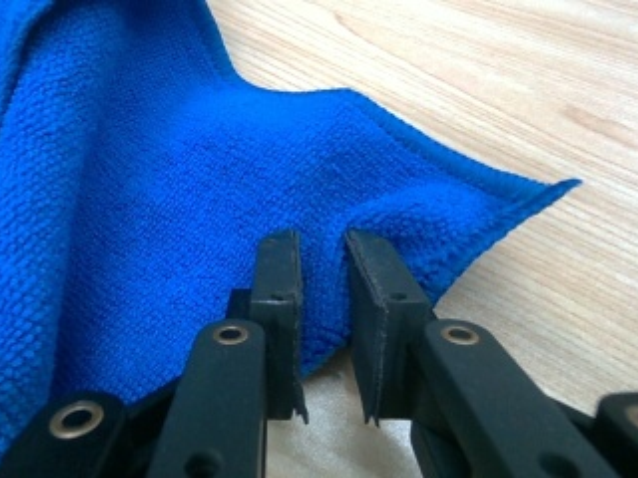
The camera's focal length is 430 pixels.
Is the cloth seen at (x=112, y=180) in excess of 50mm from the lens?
Yes.
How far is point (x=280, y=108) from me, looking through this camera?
It's 117mm away.
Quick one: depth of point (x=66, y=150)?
Approximately 92mm.
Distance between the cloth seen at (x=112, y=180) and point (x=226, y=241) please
My estimate is 34mm.
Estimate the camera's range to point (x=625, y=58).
Roughly 163mm from the viewpoint.
